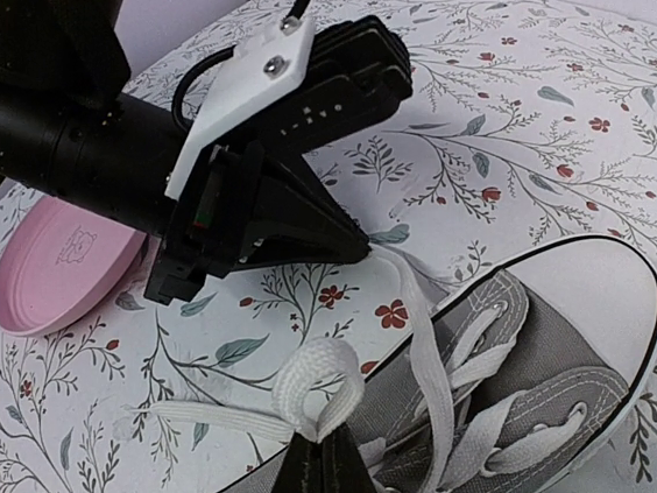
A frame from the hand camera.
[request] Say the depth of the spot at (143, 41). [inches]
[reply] approximately 23 in
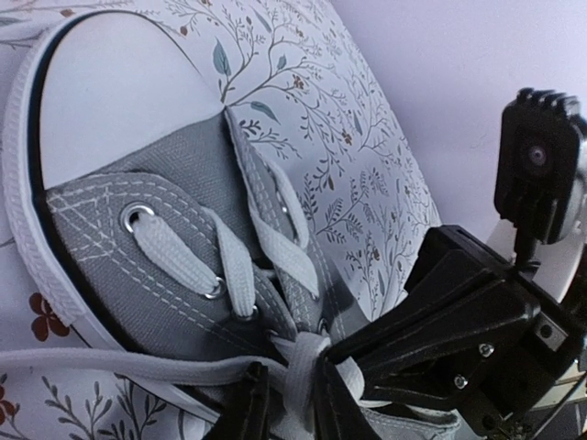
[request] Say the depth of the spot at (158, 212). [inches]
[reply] approximately 3 in
